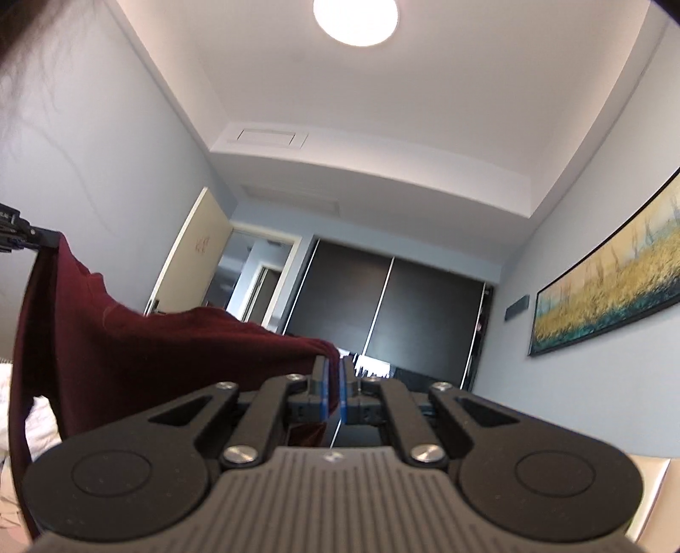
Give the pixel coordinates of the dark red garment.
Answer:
[170, 353]

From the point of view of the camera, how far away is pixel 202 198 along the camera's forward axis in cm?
246.8

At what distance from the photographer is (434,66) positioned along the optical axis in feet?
4.878

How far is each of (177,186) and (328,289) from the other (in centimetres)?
162.9

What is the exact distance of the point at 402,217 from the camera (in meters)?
2.604

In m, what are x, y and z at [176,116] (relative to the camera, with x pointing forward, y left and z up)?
(1.998, 1.244, 1.316)

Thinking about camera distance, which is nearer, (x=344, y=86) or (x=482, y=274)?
(x=344, y=86)

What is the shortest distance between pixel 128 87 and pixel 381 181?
194.6 centimetres

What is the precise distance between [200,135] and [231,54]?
73.0 centimetres

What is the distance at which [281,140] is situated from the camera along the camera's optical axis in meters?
2.357

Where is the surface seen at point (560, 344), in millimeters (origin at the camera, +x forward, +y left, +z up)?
(1217, -1065, -277)

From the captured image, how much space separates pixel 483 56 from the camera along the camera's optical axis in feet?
4.220

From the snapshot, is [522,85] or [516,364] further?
[516,364]

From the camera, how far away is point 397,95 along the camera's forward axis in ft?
5.927

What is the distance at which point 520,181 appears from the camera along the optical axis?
2.016 metres

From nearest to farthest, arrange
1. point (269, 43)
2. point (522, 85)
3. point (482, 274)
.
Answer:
point (522, 85)
point (269, 43)
point (482, 274)

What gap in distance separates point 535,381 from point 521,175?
1.528 meters

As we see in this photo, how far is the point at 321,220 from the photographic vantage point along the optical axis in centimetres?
306.7
